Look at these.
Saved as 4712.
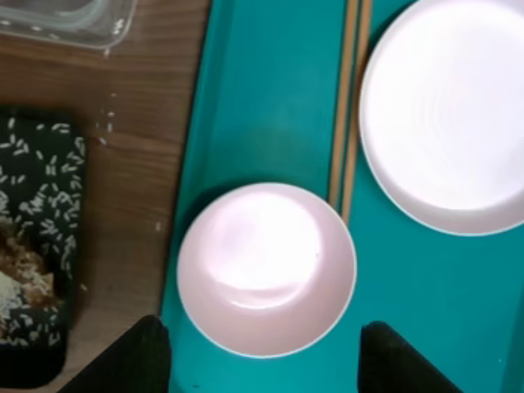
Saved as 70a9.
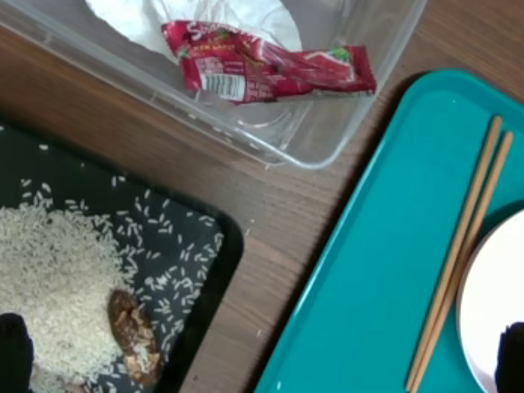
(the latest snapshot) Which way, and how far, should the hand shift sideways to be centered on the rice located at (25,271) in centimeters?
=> That's 17.1cm left.
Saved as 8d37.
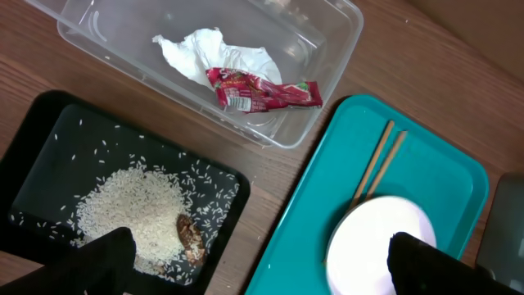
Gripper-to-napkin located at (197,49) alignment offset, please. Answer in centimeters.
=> It needs 8.0cm left and 3.8cm up.
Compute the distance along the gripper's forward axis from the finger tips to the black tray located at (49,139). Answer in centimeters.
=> Looks like 22.8cm.
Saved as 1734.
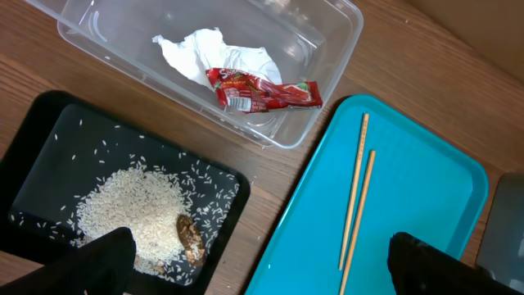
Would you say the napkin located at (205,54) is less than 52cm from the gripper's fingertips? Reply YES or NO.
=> YES
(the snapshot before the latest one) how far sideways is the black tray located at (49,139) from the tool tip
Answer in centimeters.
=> 26.6cm left, roughly.
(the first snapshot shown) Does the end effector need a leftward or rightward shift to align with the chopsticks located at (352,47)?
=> Hmm, right.
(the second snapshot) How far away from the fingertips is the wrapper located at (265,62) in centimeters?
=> 22.0cm away.
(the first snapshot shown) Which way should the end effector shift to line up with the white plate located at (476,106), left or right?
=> That's right.
